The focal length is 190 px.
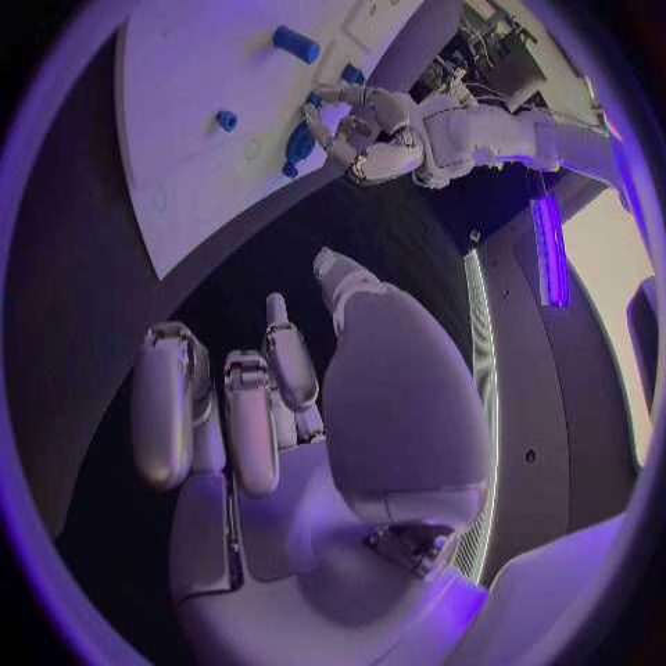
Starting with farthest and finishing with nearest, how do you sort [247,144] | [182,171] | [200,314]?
[200,314] → [247,144] → [182,171]

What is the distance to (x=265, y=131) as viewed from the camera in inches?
6.40

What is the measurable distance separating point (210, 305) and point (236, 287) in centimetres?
5.7

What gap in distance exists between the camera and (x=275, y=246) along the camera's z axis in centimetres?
37.9

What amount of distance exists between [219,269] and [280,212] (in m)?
0.18

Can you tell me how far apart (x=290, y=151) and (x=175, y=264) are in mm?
201

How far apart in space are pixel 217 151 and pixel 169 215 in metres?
0.07

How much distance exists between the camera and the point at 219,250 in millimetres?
280

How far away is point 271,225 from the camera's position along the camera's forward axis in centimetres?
37.7

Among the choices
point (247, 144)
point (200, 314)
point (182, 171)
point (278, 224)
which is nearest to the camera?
point (182, 171)

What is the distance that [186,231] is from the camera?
0.539 feet

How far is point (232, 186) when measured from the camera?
7.42 inches

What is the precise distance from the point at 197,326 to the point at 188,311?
0.03 metres

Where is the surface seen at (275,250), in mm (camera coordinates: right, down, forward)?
(-113, -141, 378)

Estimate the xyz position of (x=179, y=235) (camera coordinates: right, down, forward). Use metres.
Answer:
(-0.165, -0.087, 0.158)

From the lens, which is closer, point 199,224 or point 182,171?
point 182,171

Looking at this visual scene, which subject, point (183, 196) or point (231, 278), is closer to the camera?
point (183, 196)

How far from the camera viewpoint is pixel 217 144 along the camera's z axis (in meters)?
0.12

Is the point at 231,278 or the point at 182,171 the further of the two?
the point at 231,278

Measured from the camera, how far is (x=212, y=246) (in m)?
0.26

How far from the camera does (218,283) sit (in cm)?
29.6

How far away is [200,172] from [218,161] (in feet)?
0.07

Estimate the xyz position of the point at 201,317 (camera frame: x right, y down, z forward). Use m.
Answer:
(-0.211, -0.021, 0.271)
